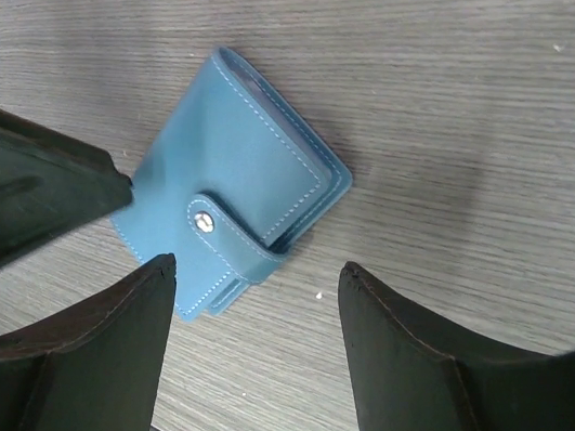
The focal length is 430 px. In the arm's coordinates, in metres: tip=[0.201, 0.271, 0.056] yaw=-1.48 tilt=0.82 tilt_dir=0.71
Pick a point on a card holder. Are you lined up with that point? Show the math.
Card holder: pixel (235, 177)
Spot straight below the gripper: (307, 241)
Gap right in the image ≈ -0.023 m
Gap up in the image ≈ 0.029 m
Image right, in the arm's axes = (cos(yaw), sin(yaw)) = (cos(-1.48), sin(-1.48)) = (0.091, -0.996)
Image up, in the arm's axes = (-sin(yaw), cos(yaw)) = (0.996, 0.091)
Move = gap right × image right + gap up × image up = -0.023 × (0.091, -0.996) + 0.029 × (0.996, 0.091) = (0.027, 0.026) m
Goal = tip + move = (0.201, 0.271) + (0.027, 0.026) = (0.228, 0.297) m
Length of the move = √(0.027² + 0.026²) = 0.037 m
Lined up (within 0.02 m)? 0.037 ≥ 0.02, so no
